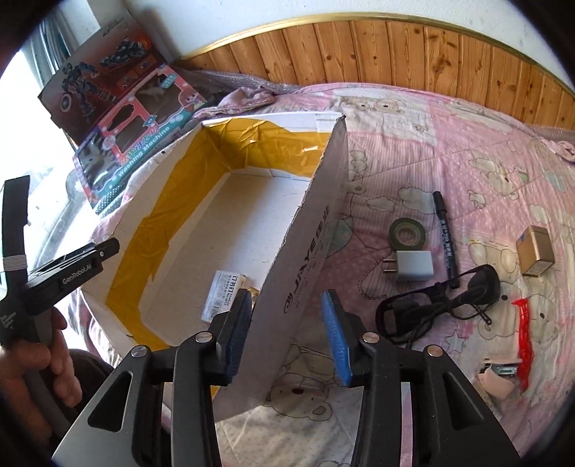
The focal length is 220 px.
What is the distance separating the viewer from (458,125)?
0.326 m

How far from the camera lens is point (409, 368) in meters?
0.061

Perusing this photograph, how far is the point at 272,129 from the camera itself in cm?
27.0

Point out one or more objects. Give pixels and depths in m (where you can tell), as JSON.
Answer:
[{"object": "tangled black cable", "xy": [438, 302]}, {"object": "bed quilt", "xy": [413, 137], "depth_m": 0.333}, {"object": "white charger", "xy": [413, 266], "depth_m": 0.204}, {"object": "small gold box", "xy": [536, 252]}, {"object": "tape roll", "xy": [408, 234], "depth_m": 0.239}, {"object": "black pen", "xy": [446, 237], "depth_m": 0.216}]

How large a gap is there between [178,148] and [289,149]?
0.539 feet

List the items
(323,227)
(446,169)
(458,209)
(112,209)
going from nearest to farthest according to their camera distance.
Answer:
(323,227) → (458,209) → (446,169) → (112,209)

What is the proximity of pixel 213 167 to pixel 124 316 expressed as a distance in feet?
0.903

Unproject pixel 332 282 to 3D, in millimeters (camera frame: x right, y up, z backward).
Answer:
(53, -50, -240)

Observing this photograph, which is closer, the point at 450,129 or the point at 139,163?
the point at 450,129

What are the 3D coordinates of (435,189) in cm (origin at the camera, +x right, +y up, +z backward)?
(22.2, 7.1, -26.5)

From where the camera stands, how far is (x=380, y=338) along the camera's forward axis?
0.240 feet

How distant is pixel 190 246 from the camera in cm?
32.4

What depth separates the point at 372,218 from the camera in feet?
0.880

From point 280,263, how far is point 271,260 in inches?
5.32

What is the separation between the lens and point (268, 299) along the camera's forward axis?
137mm

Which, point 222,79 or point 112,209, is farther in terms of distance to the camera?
point 222,79

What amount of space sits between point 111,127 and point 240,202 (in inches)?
24.06

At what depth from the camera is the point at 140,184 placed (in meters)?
0.465
